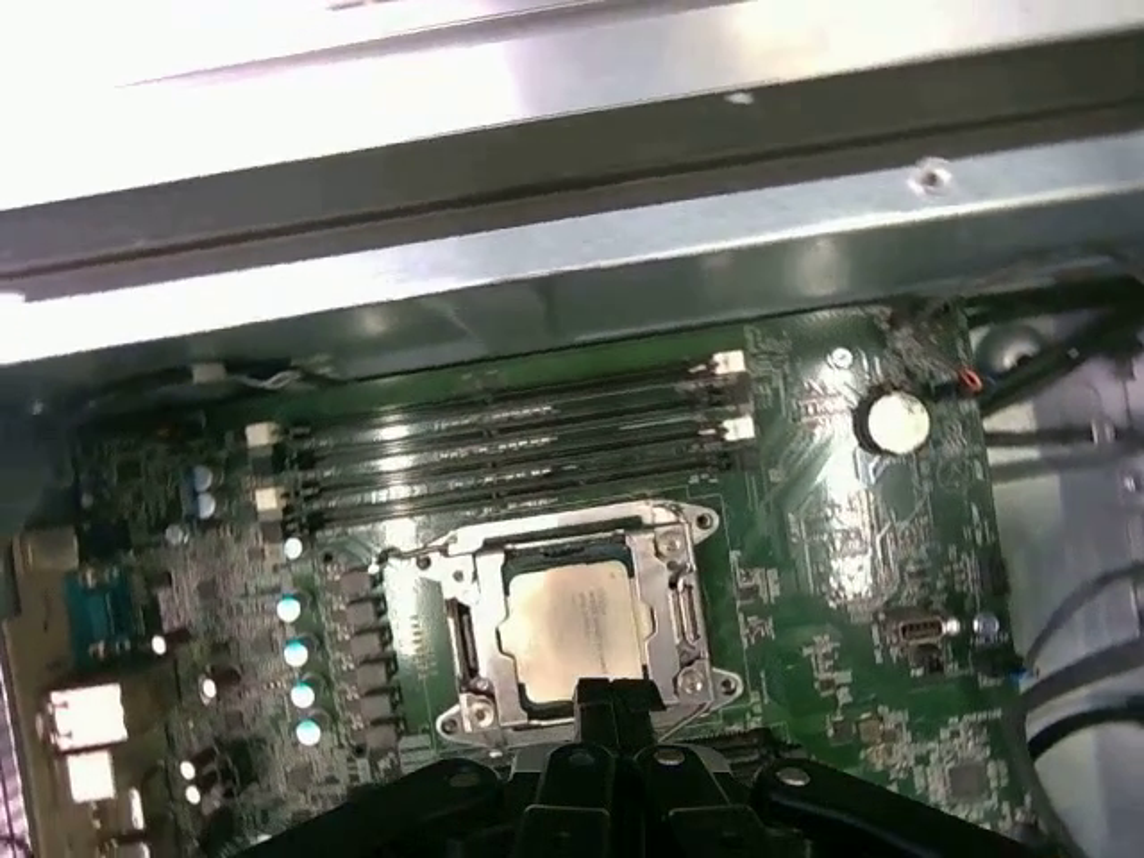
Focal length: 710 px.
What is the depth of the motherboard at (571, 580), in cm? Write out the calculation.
Actual size: about 31.0 cm
Edge pixels: (43, 597), (1001, 567)
Size in the image = sqrt((1001 - 43)^2 + (597 - 567)^2) = 958 px
Distance = focal length * actual size / size in the image = 710 * 31.0 / 958 = 23.0 cm
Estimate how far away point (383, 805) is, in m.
0.10
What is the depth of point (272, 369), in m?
0.21
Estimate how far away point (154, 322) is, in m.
0.09
